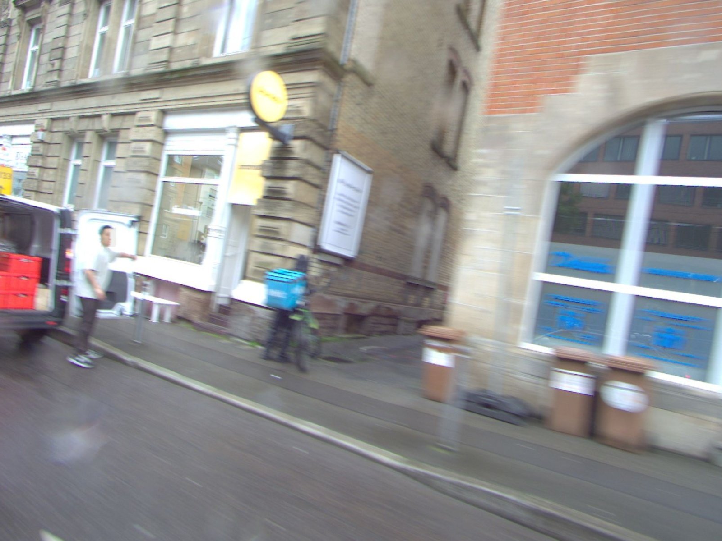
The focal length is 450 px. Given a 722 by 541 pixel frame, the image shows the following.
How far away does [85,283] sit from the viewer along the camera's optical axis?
5.53 metres

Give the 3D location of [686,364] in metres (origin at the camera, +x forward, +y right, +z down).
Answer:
(5.14, 3.64, 1.01)

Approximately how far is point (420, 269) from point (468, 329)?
661cm

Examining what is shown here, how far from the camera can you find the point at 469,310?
20.0 feet

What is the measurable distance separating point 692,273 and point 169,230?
992 centimetres

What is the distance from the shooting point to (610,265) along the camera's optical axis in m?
5.61

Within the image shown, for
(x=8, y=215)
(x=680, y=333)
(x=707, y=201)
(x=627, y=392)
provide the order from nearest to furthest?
(x=627, y=392), (x=680, y=333), (x=8, y=215), (x=707, y=201)

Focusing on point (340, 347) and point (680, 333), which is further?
point (340, 347)

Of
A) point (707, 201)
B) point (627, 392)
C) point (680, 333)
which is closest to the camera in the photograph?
point (627, 392)

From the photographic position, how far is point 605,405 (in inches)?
218

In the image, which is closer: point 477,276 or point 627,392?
point 627,392

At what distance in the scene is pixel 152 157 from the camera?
995cm

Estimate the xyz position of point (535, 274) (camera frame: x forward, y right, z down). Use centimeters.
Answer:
(592, 227, 5)

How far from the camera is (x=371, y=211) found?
32.6 feet

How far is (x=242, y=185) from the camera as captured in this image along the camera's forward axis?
8.69 m

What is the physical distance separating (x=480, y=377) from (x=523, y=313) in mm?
961

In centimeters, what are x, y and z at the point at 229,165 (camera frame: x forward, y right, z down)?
(886, -262, -202)

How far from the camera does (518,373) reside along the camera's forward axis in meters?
5.65

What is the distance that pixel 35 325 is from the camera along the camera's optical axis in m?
5.54

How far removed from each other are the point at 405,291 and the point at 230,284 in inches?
191

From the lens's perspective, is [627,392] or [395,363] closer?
[627,392]

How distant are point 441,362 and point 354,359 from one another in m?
2.83

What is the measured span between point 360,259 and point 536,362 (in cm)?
491
